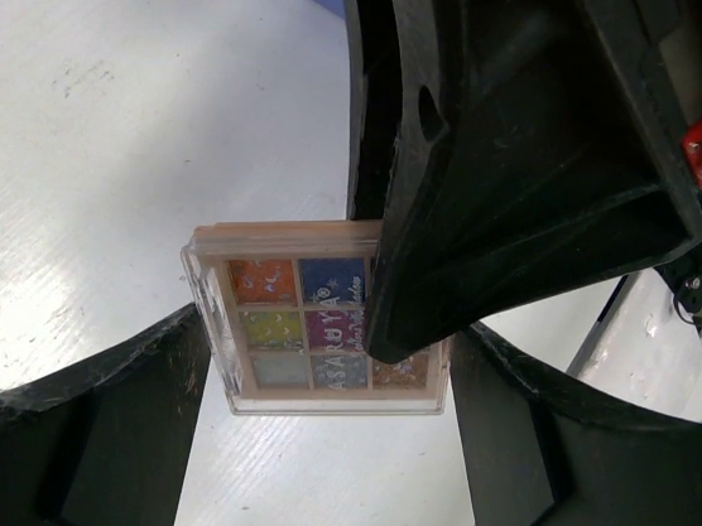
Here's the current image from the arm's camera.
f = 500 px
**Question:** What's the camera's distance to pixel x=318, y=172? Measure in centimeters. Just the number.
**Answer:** 30.6

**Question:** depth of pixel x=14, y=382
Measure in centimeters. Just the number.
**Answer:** 24.1

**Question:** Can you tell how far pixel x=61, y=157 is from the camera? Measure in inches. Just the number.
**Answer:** 9.7

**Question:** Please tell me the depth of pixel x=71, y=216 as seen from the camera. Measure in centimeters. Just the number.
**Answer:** 25.0

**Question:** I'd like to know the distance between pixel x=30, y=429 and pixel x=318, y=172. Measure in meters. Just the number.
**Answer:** 0.254

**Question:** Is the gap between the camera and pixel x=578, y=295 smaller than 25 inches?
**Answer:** Yes

